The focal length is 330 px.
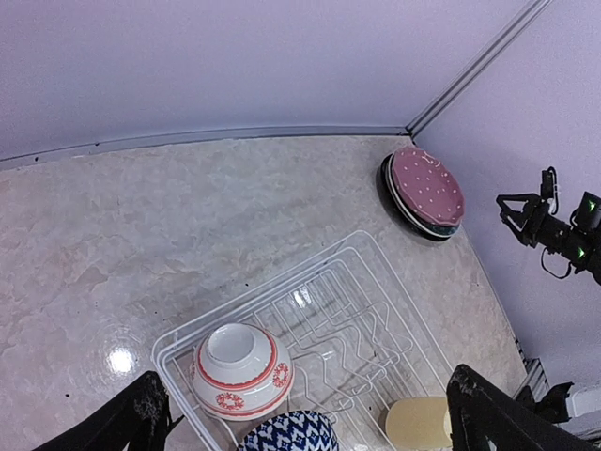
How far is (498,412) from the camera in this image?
0.063 meters

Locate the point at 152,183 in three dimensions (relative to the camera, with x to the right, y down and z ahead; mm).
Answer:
(-218, -62, 452)

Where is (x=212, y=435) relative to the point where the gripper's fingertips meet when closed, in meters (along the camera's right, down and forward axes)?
(-0.107, 0.197, 0.236)

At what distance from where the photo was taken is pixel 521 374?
62.5 centimetres

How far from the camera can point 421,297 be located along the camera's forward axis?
1.916 feet

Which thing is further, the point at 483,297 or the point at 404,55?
the point at 483,297

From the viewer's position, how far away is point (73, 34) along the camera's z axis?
282 mm

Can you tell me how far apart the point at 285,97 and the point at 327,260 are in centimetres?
30.6

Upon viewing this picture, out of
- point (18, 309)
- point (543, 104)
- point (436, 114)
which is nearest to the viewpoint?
point (18, 309)

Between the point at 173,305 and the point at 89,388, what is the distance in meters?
0.150

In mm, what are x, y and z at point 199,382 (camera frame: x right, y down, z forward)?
(-99, 153, 289)

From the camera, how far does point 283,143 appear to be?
0.609 metres

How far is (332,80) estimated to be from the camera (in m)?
0.585

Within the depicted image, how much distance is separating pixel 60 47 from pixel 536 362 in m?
1.148

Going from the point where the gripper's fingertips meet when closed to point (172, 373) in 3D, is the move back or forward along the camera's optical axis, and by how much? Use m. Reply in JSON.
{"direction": "forward", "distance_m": 0.253}

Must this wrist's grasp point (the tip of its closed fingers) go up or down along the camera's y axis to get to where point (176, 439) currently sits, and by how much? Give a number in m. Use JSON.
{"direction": "down", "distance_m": 0.195}

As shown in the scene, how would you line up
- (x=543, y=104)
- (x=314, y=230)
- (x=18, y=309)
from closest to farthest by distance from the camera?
(x=18, y=309)
(x=314, y=230)
(x=543, y=104)

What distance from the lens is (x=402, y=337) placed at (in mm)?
522

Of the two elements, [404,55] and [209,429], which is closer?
[209,429]

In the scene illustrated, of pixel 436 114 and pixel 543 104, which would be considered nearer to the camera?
pixel 543 104

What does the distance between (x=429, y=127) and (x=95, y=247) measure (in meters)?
0.852

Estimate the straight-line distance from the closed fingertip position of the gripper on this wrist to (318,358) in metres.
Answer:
0.372

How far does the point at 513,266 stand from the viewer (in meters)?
0.727

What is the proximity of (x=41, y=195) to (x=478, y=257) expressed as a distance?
888mm

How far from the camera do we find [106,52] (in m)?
0.332

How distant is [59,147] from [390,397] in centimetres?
65.3

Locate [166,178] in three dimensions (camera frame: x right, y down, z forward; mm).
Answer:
(-201, -70, 466)
